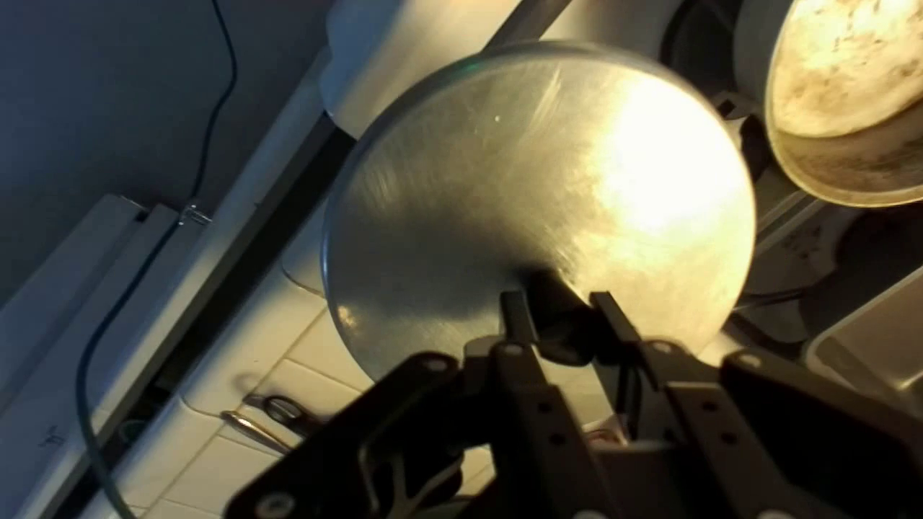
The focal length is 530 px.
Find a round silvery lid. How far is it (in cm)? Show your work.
Position in the image: (549, 161)
Edge pixels: (325, 222), (750, 186)
Size in the image = sqrt((750 - 325)**2 + (222 - 186)**2) = 427 px
True size ~ 14.1 cm
Distance = focal length * true size / size in the image = 530 * 14.1 / 427 = 17.5 cm
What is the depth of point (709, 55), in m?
0.303
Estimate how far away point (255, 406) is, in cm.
41.4
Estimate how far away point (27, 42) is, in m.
1.090
